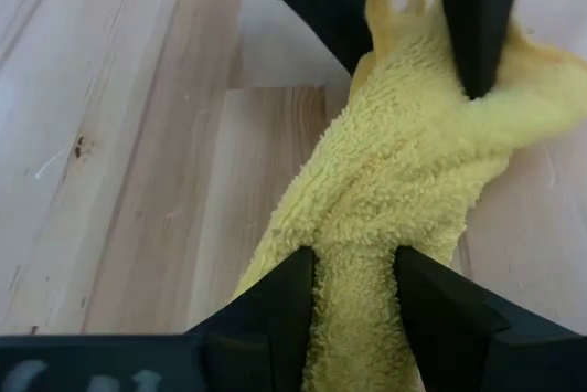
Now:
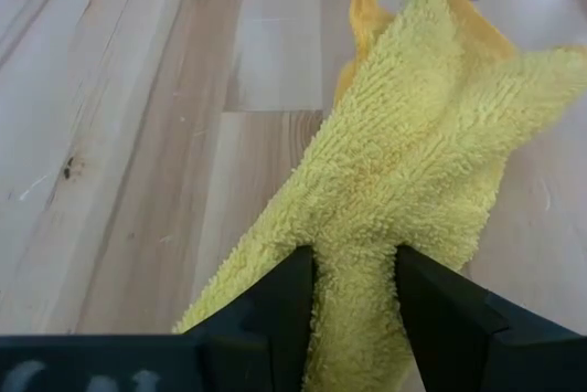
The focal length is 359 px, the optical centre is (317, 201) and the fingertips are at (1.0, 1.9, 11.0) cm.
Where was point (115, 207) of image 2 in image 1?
[123, 186]
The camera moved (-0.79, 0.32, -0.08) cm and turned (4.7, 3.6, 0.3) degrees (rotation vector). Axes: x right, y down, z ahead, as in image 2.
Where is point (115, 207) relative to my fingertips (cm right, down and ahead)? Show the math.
Match in image 1: (123, 186)
Lens distortion: small
Without the rotation = (123, 186) rotated by (-4.7, -3.6, -0.3) degrees = (93, 217)
Shift in x = 93 − 115 = -22 px
Pixels from centre = 93 − 317 = -224 px
Depth = (focal length × move right − pixels from centre × move ahead) / shift = (359 × (-0.79) − (-224) × (-0.08)) / (-22) = (-283.61 − 17.92) / (-22) = -301.53 / (-22) = 13.7 cm
Right of the camera = (x − centre x) × depth / focal length = (115 − 317) × 13.7 / 359 = -7.7 cm
Down from the camera = (y − centre y) × depth / focal length = (207 − 201) × 13.7 / 359 = 0.2 cm
Offset = (right, down, depth) − fingertips = (-7.7, 0.2, 13.7) − (1.0, 1.9, 11.0) = (-8.7, -1.7, 2.7) cm
Between the fingers? no
